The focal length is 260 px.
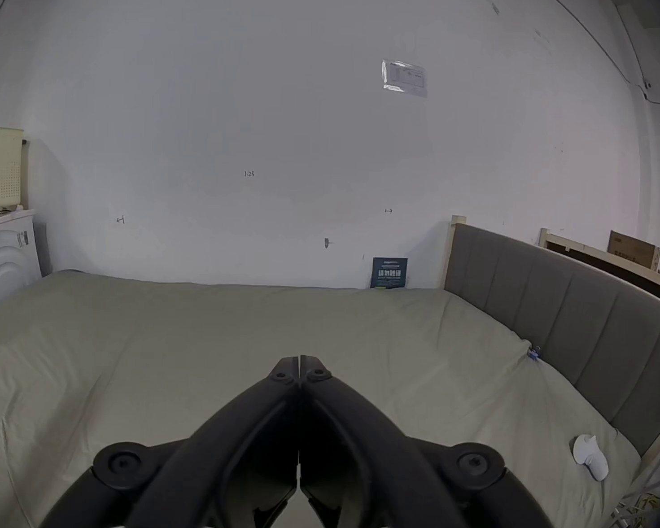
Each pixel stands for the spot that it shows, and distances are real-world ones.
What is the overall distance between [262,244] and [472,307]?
0.89 meters

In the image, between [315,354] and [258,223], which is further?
[258,223]

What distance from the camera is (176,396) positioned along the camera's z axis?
1.333 ft

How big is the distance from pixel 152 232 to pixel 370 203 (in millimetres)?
988

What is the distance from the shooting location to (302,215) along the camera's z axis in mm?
1047

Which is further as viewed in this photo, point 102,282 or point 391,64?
point 391,64

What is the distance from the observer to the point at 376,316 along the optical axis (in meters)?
0.84

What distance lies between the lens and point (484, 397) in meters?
0.46

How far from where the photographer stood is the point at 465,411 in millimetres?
434

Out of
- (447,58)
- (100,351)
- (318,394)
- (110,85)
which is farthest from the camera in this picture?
(447,58)

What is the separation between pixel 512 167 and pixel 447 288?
0.81 meters

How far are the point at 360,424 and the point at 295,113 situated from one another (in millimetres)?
1094

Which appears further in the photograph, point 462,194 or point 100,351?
point 462,194

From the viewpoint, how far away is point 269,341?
0.65m

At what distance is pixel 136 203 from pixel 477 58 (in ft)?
6.26

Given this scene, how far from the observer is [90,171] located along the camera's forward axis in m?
0.80

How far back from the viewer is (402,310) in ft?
2.94

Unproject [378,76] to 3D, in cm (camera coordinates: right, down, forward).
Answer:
(24.4, -82.2, 92.5)

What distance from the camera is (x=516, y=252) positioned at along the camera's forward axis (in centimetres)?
71.9

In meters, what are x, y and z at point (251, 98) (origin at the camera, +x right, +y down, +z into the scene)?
(-0.310, -0.688, 0.870)

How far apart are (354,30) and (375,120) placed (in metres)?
0.47

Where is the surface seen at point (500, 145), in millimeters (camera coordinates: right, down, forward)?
(955, -620, 1103)

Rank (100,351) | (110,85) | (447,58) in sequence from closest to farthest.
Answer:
(100,351)
(110,85)
(447,58)
